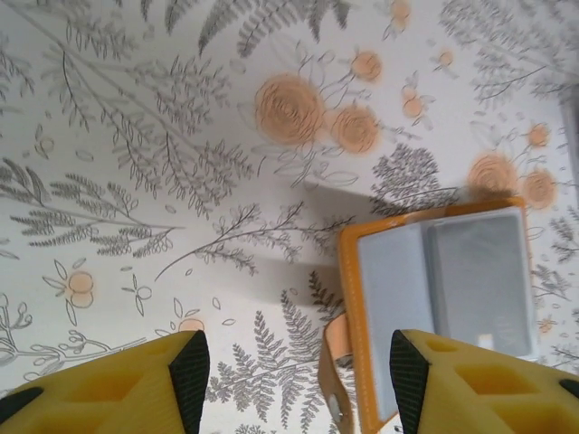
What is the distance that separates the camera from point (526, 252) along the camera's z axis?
21.1 cm

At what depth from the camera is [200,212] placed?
0.18 metres

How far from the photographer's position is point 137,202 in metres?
0.18

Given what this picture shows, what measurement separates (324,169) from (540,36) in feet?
0.64

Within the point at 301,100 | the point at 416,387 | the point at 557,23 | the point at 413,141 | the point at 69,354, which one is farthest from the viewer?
the point at 557,23

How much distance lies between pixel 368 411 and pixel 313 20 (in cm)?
21.2

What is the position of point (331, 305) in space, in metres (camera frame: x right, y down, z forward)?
(0.023, 0.051, 0.205)

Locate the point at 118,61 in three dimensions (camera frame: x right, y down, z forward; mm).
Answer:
(-86, -78, 174)

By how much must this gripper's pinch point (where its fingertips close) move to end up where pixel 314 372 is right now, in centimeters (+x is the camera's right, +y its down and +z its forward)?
(1.1, 5.5, 10.9)

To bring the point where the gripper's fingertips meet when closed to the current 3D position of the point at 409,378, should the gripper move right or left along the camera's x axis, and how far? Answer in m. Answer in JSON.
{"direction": "right", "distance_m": 0.024}

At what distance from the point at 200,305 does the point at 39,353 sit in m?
0.08

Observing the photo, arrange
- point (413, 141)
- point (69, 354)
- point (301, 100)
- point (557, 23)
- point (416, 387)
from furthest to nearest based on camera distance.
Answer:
1. point (557, 23)
2. point (413, 141)
3. point (301, 100)
4. point (69, 354)
5. point (416, 387)

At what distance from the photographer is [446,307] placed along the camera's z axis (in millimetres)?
209

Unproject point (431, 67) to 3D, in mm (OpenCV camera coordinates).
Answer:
(89, -96, 224)

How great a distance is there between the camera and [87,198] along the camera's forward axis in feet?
0.56

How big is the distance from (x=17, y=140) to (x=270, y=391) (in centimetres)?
17.9

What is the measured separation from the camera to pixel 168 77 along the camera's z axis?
0.591 ft

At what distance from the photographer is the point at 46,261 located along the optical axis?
16.5cm

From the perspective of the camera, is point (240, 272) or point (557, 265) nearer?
point (240, 272)

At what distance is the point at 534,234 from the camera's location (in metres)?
0.25

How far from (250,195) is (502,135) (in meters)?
0.18

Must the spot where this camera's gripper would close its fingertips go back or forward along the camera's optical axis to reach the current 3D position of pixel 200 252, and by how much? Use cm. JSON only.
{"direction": "forward", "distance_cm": 9.1}

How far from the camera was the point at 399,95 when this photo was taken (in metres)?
0.22

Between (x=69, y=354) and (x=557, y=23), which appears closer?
(x=69, y=354)

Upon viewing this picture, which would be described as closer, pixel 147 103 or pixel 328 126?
pixel 147 103

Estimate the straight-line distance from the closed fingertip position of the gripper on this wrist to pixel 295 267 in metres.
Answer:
0.10

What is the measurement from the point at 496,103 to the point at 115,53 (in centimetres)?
23.6
